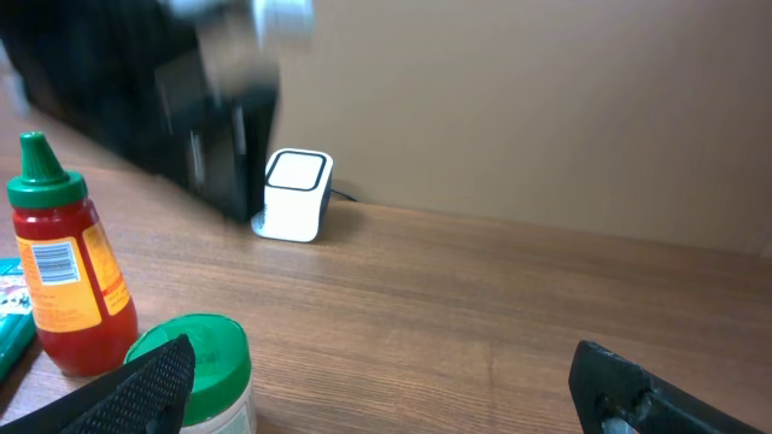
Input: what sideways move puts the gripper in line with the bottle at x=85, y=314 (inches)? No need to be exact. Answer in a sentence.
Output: The off-center distance of the bottle at x=85, y=314 from the gripper centerline is 8 inches left.
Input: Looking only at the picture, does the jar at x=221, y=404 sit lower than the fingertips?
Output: Yes.
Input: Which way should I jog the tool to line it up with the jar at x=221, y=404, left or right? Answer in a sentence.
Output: In this image, the jar at x=221, y=404 sits on the gripper's left.
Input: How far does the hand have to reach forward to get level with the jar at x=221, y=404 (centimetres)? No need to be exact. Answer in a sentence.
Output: The along-axis distance from the fingertips to the jar at x=221, y=404 works out to 7 centimetres.
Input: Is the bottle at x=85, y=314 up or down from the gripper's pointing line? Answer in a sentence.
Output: To aim directly at the bottle at x=85, y=314, the end effector must shift, in its own frame, down.
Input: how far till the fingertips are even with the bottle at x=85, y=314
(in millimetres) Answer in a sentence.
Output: Along where the gripper points, the separation between its tips and the bottle at x=85, y=314 is 146 millimetres.
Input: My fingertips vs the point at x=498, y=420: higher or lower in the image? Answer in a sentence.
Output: In the image, the fingertips appear higher than the point at x=498, y=420.
